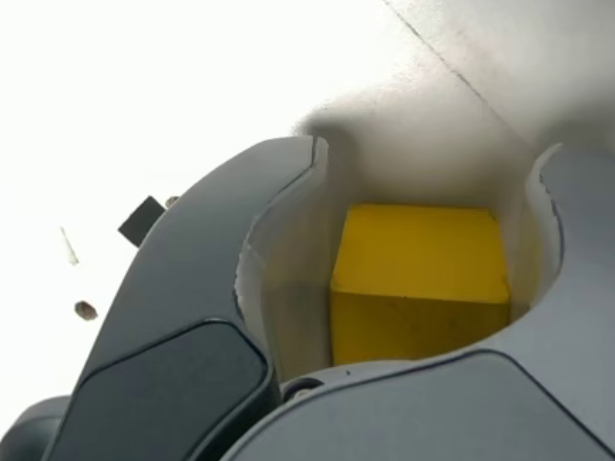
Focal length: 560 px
| closer one (the yellow cube at [422, 283], the point at [443, 174]) | The yellow cube at [422, 283]. |
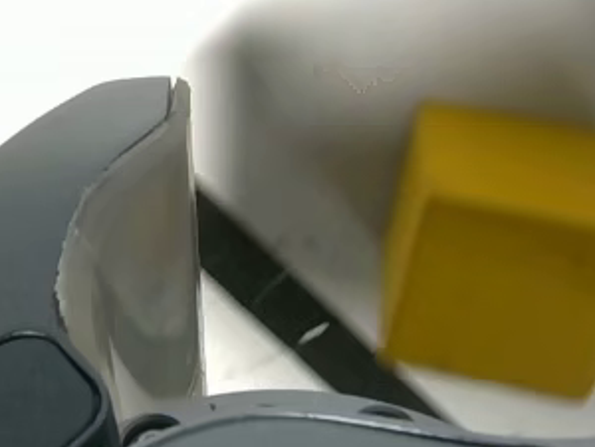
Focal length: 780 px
| closer one (the point at [256, 235], the yellow cube at [516, 247]) | The yellow cube at [516, 247]. |
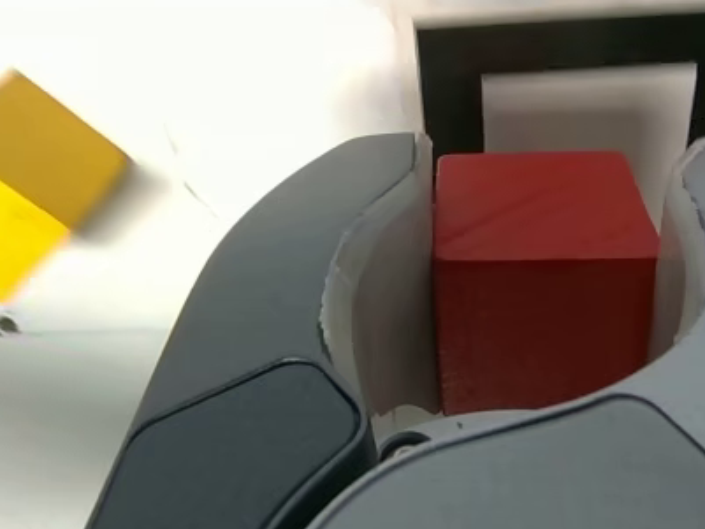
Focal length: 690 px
| closer one (the red cube at [545, 280], the point at [538, 106]) | The red cube at [545, 280]. |
